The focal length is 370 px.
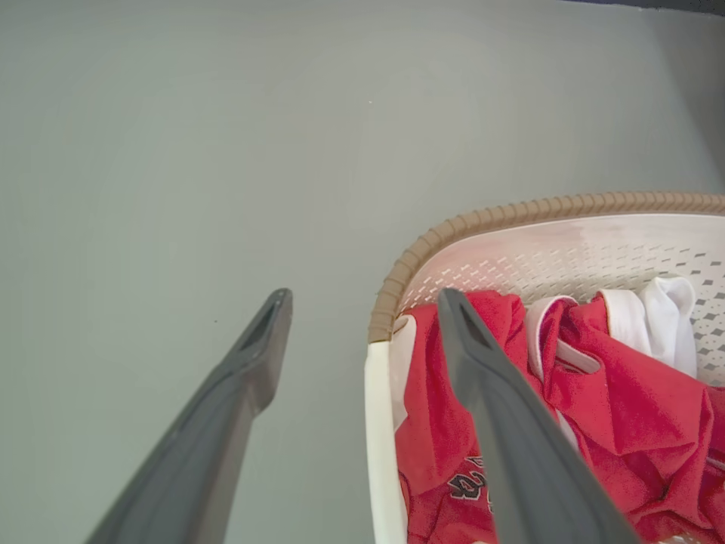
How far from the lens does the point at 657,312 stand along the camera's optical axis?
0.25 meters

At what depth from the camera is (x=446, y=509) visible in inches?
8.70

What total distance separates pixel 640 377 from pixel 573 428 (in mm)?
51

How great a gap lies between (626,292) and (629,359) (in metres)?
0.06

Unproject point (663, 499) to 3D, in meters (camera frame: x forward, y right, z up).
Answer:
(0.221, 0.197, -0.148)

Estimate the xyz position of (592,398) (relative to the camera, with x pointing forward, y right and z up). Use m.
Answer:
(0.219, 0.142, -0.078)

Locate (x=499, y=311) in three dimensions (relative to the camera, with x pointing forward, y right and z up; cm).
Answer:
(24.7, 9.3, -2.7)

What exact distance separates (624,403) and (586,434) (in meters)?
0.03

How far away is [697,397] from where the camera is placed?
0.686 ft

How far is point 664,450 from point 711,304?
107 millimetres

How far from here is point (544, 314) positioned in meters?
0.26

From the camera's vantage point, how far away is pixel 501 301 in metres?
0.25

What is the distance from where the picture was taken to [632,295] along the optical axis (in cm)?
25.5

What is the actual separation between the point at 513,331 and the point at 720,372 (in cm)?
15.6

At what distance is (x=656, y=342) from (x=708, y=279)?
54mm

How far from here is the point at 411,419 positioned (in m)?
0.21

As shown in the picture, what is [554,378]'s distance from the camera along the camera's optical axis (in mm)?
233

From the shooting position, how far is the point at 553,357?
0.24 meters
